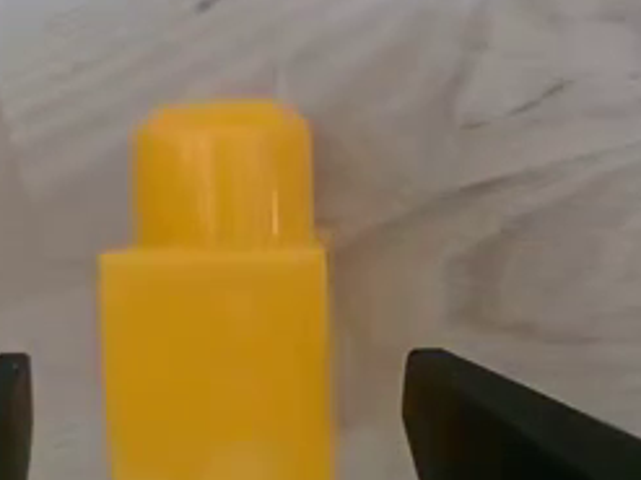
**Question:** Camera distance of pixel (629, 328)? A rough figure will do.
**Answer:** About 15 cm from the camera.

**Question:** Is pixel (177, 473) located more distant from the camera compared to pixel (9, 66)? Return a boolean.
**Answer:** false

**Question:** How far off is pixel (426, 188) from whoever took this picture? A rough figure will do.
**Answer:** About 14 cm from the camera.

**Question:** In this image, is the small yellow brick @ (216, 351) over 5.9 cm away from the camera? Return a boolean.
**Answer:** true

**Question:** Let me know the depth of pixel (530, 478). A rough figure will do.
**Answer:** 8 cm, roughly.

**Question:** What's the distance to pixel (227, 22) from the camera position? A rough figure will do.
**Answer:** 14 cm or so.

**Question:** Looking at this photo, what's the depth of pixel (125, 60)? A rough figure will do.
**Answer:** 15 cm.

**Question:** distance from pixel (125, 60) to the small yellow brick @ (216, 351)? A rough figure will do.
**Answer:** I get 6 cm.

